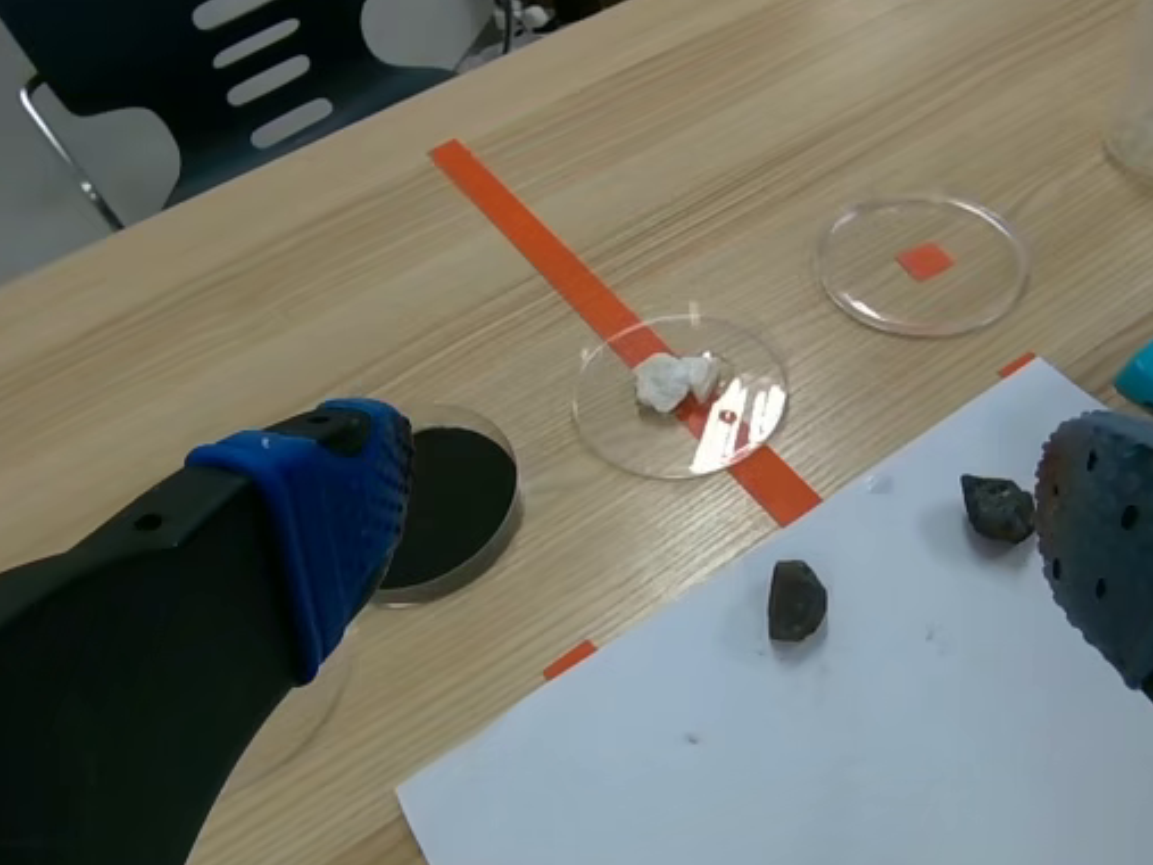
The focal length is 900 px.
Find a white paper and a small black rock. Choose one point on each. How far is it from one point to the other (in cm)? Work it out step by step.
White paper: pixel (931, 786), depth ~ 27.1 cm
Small black rock: pixel (794, 592), depth ~ 29.6 cm
Gap in the image plane ~ 6.6 cm
Depth gap = 29.6 - 27.1 = 2.5 cm
Distance = sqrt(gap in the image plane**2 + depth gap**2) = sqrt(6.6**2 + 2.5**2) = 7.1 cm
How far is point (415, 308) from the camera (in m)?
0.43
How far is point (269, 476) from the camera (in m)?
0.09
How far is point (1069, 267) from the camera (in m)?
0.40
